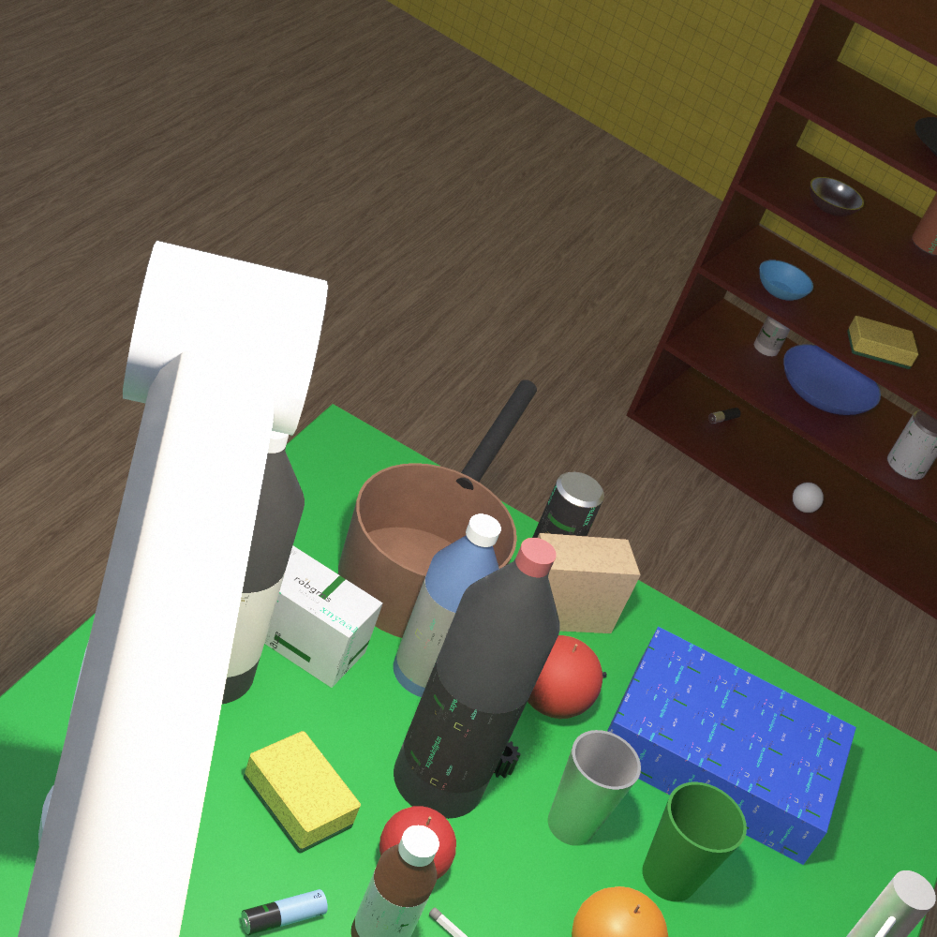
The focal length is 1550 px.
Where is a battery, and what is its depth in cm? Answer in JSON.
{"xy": [284, 912], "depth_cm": 128.7}
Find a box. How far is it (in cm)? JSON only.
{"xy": [735, 741], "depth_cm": 152.5}
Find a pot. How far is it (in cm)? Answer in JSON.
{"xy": [423, 520], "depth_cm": 169.3}
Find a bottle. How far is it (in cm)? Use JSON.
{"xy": [443, 600], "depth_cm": 144.6}
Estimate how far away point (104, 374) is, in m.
2.69
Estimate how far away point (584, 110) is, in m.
3.91
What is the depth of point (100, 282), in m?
2.87
